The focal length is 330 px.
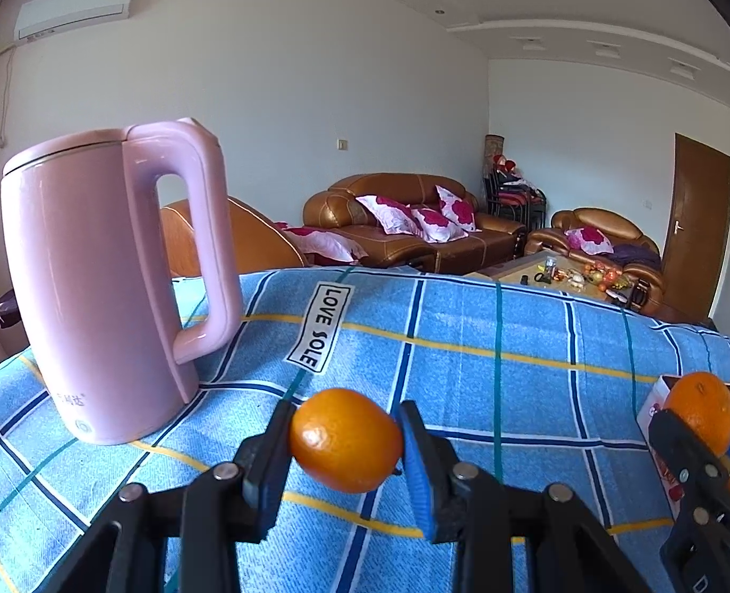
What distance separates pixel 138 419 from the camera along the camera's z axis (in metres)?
0.18

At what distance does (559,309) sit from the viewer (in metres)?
0.28

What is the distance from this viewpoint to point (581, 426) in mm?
205

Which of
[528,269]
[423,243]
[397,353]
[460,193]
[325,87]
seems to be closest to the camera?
[397,353]

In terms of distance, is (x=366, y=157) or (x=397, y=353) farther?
(x=366, y=157)

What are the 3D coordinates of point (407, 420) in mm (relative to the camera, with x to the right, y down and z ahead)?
(14, 40, 99)

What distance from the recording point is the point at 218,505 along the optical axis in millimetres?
56

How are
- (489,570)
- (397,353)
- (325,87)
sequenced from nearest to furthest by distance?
(489,570), (397,353), (325,87)

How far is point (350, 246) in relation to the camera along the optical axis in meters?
1.50

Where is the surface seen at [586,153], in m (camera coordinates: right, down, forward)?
(2.715, -1.814, 3.026)

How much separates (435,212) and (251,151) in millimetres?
1504

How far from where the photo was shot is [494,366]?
0.25 m

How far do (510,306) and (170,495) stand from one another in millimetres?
298

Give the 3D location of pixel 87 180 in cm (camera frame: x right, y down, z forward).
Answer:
(-15.5, -7.2, 12.6)

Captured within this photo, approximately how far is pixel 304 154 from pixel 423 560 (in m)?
2.53

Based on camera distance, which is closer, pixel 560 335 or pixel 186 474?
pixel 186 474

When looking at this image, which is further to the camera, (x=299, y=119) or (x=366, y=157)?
(x=366, y=157)

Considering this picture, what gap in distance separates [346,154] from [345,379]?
2.61m

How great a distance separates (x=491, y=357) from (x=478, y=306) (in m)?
0.05

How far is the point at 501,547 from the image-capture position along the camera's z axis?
1.80 inches

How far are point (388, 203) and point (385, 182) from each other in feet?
1.60

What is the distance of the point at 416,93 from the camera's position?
2.83 metres

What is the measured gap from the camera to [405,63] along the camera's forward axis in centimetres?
262.0
